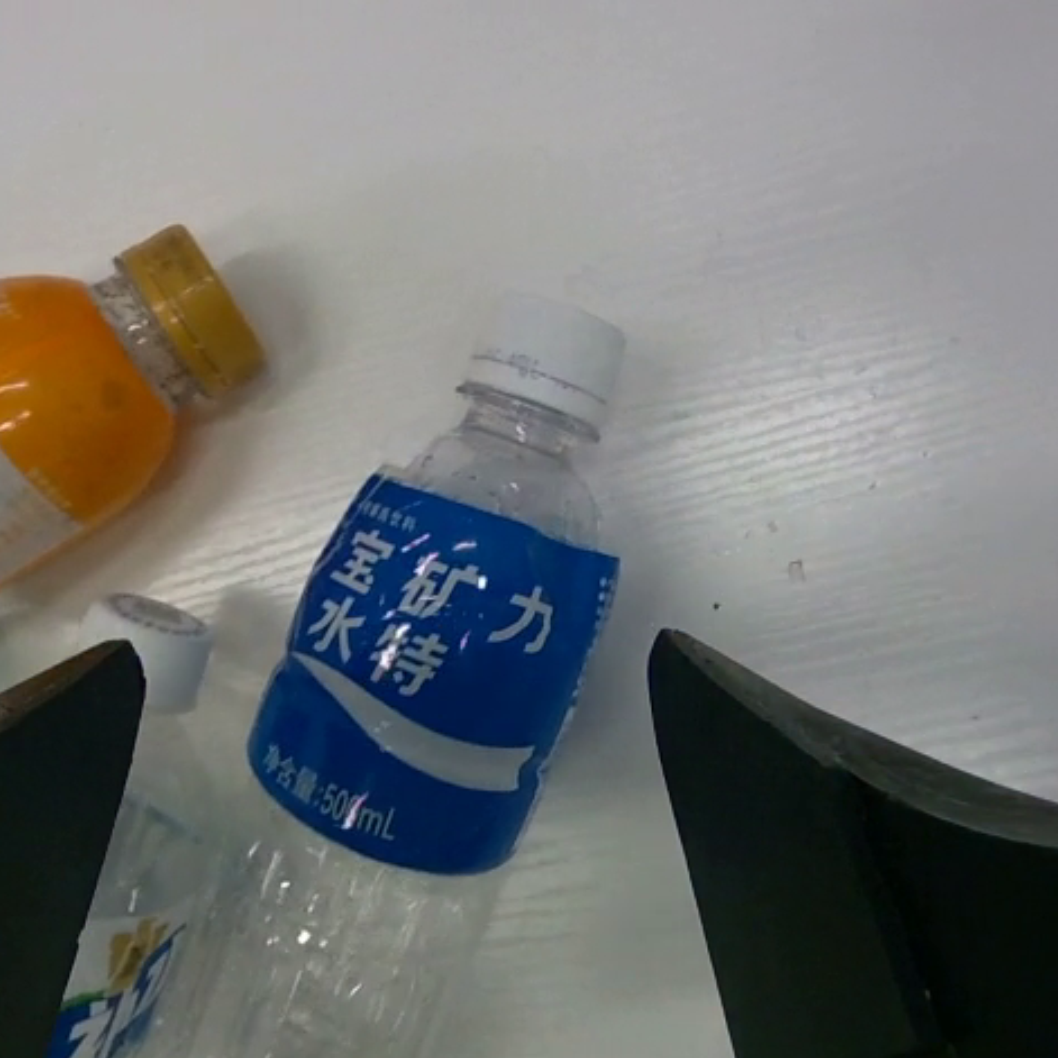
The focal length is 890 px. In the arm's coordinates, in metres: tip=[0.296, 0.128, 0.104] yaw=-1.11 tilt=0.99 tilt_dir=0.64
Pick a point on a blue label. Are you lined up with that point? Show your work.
Blue label: at (423, 690)
Spot straight below the gripper: (419, 657)
Offset right in the picture ≈ 0.000 m
Offset up in the picture ≈ -0.006 m
Picture right, in the arm's axes = (cos(yaw), sin(yaw)) = (cos(-1.11), sin(-1.11)) = (0.445, -0.896)
Picture up, in the arm's axes = (-sin(yaw), cos(yaw)) = (0.896, 0.445)
Move = offset right × picture right + offset up × picture up = 0.000 × (0.445, -0.896) + (-0.006) × (0.896, 0.445) = (-0.005, -0.003) m
New position = tip + move = (0.296, 0.128) + (-0.005, -0.003) = (0.291, 0.125) m
Distance to move = √((-0.005)² + (-0.003)²) = 0.006 m
Lined up (within 0.02 m)? 0.006 < 0.02, so yes
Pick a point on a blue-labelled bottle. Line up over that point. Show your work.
Blue-labelled bottle: at (452, 612)
Spot straight below the gripper: (419, 657)
Offset right in the picture ≈ 0.006 m
Offset up in the picture ≈ 0.008 m
Picture right, in the arm's axes = (cos(yaw), sin(yaw)) = (cos(-1.11), sin(-1.11)) = (0.445, -0.896)
Picture up, in the arm's axes = (-sin(yaw), cos(yaw)) = (0.896, 0.445)
Move = offset right × picture right + offset up × picture up = 0.006 × (0.445, -0.896) + 0.008 × (0.896, 0.445) = (0.010, -0.002) m
New position = tip + move = (0.296, 0.128) + (0.010, -0.002) = (0.306, 0.126) m
Distance to move = √(0.010² + (-0.002)²) = 0.010 m
Lined up before moving (within 0.02 m)? 0.010 < 0.02, so yes
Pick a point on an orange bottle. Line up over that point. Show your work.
Orange bottle: at (12, 416)
Spot straight below the gripper: (419, 657)
Offset right in the picture ≈ -0.091 m
Offset up in the picture ≈ 0.052 m
Picture right, in the arm's axes = (cos(yaw), sin(yaw)) = (cos(-1.11), sin(-1.11)) = (0.445, -0.896)
Picture up, in the arm's axes = (-sin(yaw), cos(yaw)) = (0.896, 0.445)
Move = offset right × picture right + offset up × picture up = -0.091 × (0.445, -0.896) + 0.052 × (0.896, 0.445) = (0.006, 0.105) m
New position = tip + move = (0.296, 0.128) + (0.006, 0.105) = (0.302, 0.233) m
Distance to move = √(0.006² + 0.105²) = 0.105 m
Lined up before moving (within 0.02 m)? 0.105 ≥ 0.02, so no
